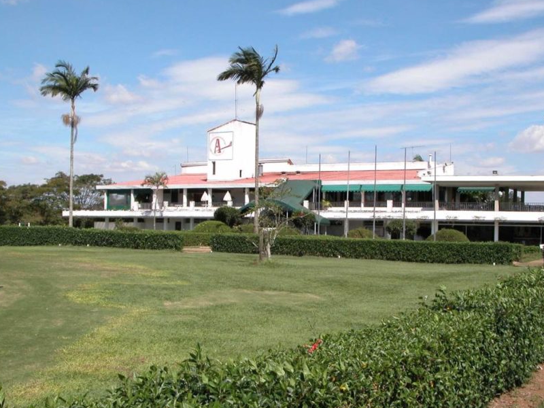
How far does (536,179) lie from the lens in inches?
1872

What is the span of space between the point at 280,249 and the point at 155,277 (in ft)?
51.3

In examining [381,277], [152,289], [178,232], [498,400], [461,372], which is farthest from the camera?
[178,232]

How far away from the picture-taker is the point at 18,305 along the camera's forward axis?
603 inches

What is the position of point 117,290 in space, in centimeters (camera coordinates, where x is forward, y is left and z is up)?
(1828, 459, -256)

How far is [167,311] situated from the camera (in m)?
15.0

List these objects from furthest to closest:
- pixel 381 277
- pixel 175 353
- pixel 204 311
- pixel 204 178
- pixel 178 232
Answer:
pixel 204 178, pixel 178 232, pixel 381 277, pixel 204 311, pixel 175 353

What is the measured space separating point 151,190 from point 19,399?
5784 centimetres

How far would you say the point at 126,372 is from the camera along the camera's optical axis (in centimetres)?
938

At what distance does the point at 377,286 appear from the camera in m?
21.0

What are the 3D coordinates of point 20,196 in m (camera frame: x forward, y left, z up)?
(66.76, 27.42, 0.78)

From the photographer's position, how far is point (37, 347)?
1092 cm

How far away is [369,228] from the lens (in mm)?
53754

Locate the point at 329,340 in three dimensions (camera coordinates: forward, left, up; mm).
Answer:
(5807, -541, -1284)

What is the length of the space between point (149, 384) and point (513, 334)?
5167 mm

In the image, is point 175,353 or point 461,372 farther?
point 175,353

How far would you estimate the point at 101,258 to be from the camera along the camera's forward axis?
30388 millimetres

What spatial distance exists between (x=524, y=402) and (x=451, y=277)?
17.8 meters

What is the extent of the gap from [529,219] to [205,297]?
36.3m

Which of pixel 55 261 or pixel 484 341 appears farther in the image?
pixel 55 261

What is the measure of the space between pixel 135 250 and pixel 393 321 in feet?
109

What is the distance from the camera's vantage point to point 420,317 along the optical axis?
708cm

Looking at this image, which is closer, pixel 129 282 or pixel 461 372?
pixel 461 372
